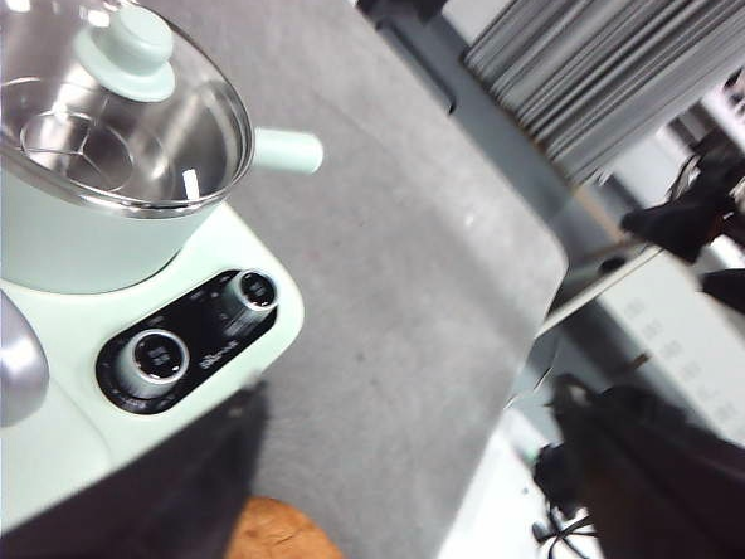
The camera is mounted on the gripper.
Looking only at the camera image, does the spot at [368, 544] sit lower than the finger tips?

yes

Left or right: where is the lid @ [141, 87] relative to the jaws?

left

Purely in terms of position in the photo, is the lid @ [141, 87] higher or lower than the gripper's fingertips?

higher

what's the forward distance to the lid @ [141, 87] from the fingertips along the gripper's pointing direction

about 194 millimeters

